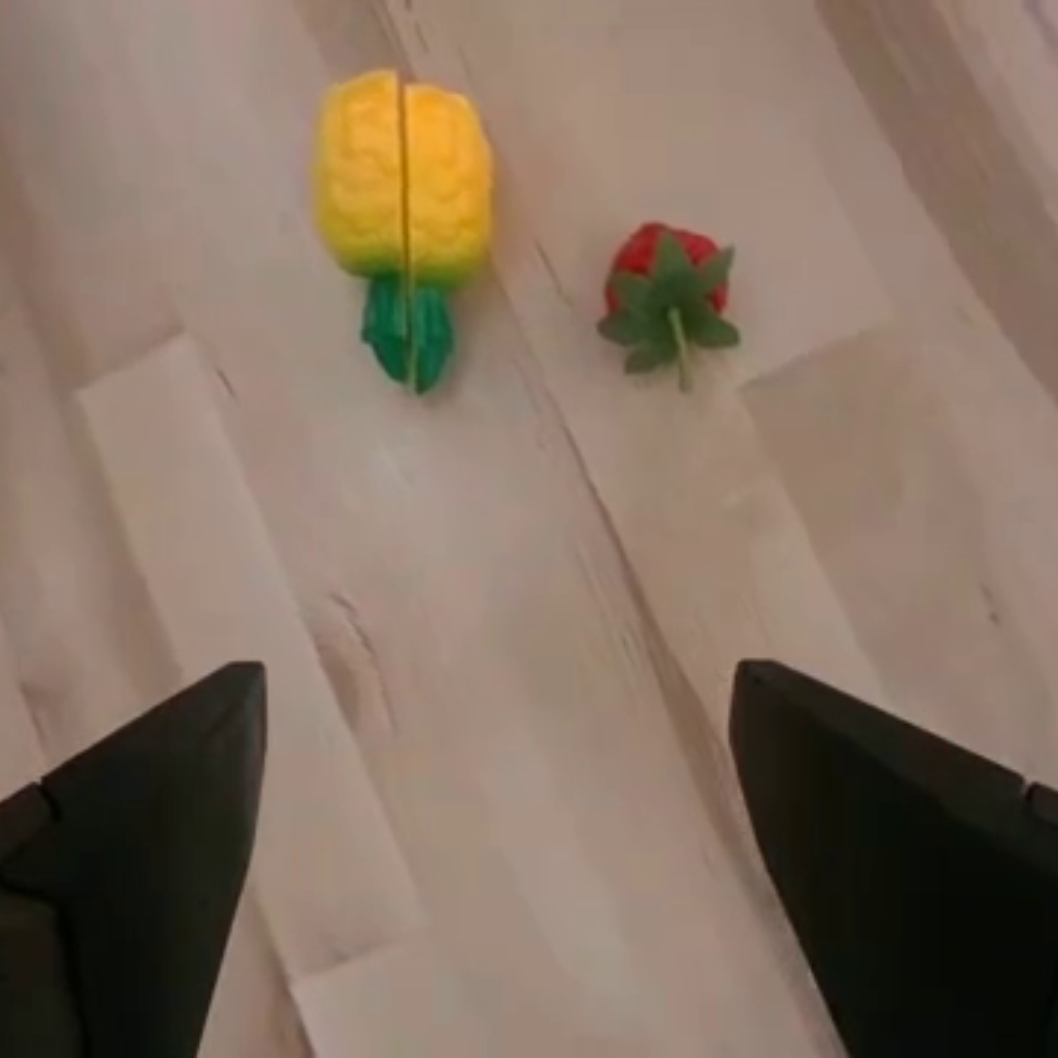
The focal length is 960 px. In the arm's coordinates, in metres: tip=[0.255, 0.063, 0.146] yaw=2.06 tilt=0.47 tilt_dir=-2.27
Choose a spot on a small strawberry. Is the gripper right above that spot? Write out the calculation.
Small strawberry: at (671, 274)
Where the gripper would land: (570, 644)
Offset right in the image ≈ 0.028 m
Offset up in the image ≈ 0.093 m
Image right, in the arm's axes = (cos(yaw), sin(yaw)) = (cos(2.06), sin(2.06)) = (-0.470, 0.883)
Image up, in the arm's axes = (-sin(yaw), cos(yaw)) = (-0.883, -0.470)
Move = offset right * image right + offset up * image up = 0.028 * (-0.470, 0.883) + 0.093 * (-0.883, -0.470) = (-0.095, -0.019) m
Target = tip + move = (0.255, 0.063) + (-0.095, -0.019) = (0.160, 0.044) m
Length of the move = sqrt((-0.095)^2 + (-0.019)^2) = 0.097 m
Lined up (within 0.02 m)? 0.097 >= 0.02, so no
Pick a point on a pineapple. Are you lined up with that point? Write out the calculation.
Pineapple: at (404, 151)
Where the gripper would land: (570, 644)
Offset right in the image ≈ -0.038 m
Offset up in the image ≈ 0.123 m
Image right, in the arm's axes = (cos(yaw), sin(yaw)) = (cos(2.06), sin(2.06)) = (-0.470, 0.883)
Image up, in the arm's axes = (-sin(yaw), cos(yaw)) = (-0.883, -0.470)
Move = offset right * image right + offset up * image up = -0.038 * (-0.470, 0.883) + 0.123 * (-0.883, -0.470) = (-0.091, -0.091) m
Target = tip + move = (0.255, 0.063) + (-0.091, -0.091) = (0.164, -0.028) m
Length of the move = sqrt((-0.091)^2 + (-0.091)^2) = 0.129 m
Lined up (within 0.02 m)? 0.129 >= 0.02, so no
